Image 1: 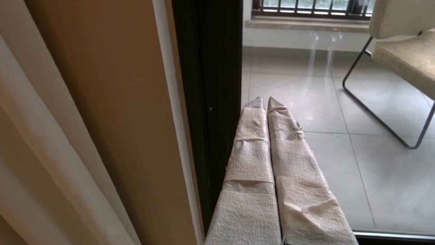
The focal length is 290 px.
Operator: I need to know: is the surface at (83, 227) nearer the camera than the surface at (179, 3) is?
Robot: No
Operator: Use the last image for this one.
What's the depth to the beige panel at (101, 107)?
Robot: 22.1 in
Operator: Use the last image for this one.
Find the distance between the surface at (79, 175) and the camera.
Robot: 20.6 in
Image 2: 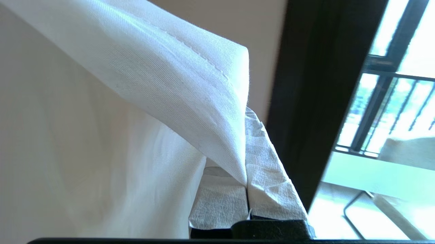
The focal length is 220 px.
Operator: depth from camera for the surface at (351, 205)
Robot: 68.8 in
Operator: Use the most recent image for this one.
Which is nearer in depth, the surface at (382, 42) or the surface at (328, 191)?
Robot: The surface at (382, 42)
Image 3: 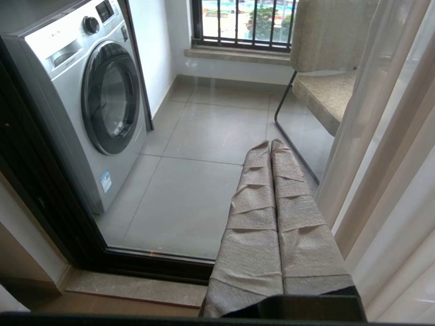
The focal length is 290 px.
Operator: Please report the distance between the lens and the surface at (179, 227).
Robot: 51.2 in
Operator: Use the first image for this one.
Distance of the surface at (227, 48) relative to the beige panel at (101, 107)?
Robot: 10.7 in
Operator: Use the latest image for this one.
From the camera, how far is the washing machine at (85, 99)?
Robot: 41.3 in
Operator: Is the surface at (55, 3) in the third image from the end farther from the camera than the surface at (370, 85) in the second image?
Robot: No
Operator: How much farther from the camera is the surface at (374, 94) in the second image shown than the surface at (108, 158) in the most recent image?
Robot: 17.5 in
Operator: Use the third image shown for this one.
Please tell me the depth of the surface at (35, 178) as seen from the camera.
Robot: 34.8 in
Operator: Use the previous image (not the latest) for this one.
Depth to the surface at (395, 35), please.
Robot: 59.6 in
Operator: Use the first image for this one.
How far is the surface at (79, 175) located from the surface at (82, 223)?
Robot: 5.0 in
